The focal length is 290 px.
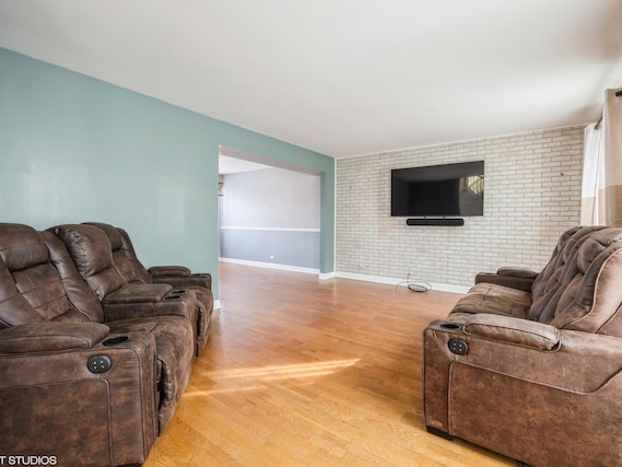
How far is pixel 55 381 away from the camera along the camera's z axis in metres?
1.26

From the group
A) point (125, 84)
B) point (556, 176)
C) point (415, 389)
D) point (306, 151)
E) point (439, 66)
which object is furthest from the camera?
point (306, 151)

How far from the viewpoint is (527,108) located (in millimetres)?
3254

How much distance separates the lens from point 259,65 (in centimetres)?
237

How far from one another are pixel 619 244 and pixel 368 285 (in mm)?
4053

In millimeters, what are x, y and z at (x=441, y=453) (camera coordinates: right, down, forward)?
(645, 1088, 1436)

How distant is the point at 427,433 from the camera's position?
5.13 ft

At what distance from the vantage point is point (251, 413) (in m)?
1.76

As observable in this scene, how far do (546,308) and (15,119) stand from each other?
3933mm

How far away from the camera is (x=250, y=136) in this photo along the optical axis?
4.12 meters

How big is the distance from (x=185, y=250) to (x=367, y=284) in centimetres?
320

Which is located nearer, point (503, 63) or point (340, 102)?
point (503, 63)

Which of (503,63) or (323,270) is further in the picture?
(323,270)

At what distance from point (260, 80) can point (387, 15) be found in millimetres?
1251

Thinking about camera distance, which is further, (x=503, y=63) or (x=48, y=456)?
(x=503, y=63)

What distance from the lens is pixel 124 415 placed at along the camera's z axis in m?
1.31

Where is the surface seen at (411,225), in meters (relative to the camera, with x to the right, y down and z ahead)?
(1.78, -0.13, 5.13)

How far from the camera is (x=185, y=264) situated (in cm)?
349

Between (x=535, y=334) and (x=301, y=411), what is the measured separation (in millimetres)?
1326

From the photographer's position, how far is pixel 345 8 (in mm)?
1709

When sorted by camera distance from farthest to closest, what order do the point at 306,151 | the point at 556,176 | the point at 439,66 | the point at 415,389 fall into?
1. the point at 306,151
2. the point at 556,176
3. the point at 439,66
4. the point at 415,389

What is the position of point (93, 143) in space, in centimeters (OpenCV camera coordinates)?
(-195, -81, 270)

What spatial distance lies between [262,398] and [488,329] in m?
1.41
